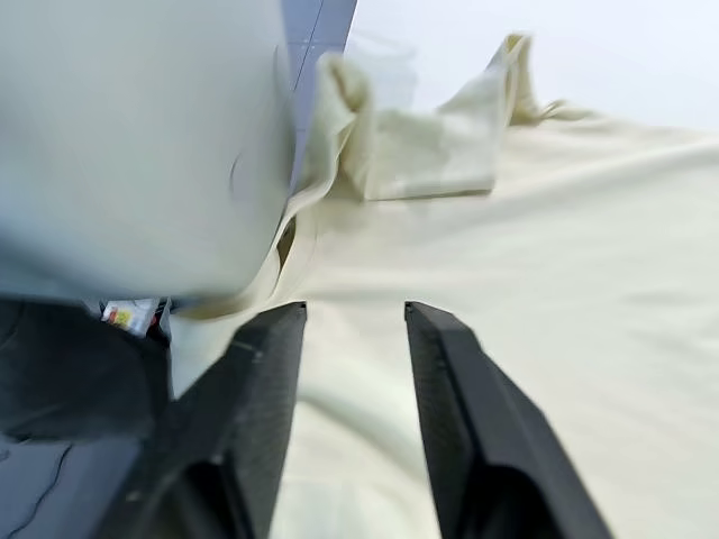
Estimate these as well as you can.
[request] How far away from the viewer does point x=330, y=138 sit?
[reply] Roughly 201 mm from the viewpoint.
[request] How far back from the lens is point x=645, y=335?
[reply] 191 mm or so.
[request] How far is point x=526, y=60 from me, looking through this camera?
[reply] Maybe 241 mm.
